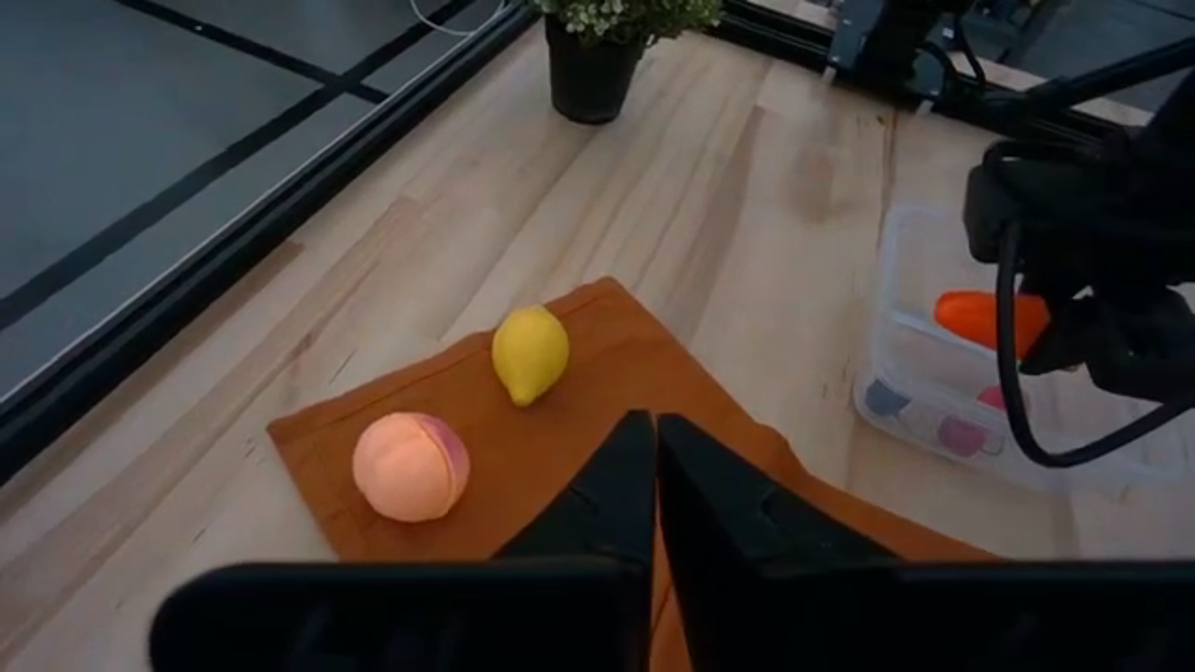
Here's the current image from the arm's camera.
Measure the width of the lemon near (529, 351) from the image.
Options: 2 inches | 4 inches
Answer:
2 inches
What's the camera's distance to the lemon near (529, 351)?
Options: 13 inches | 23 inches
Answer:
13 inches
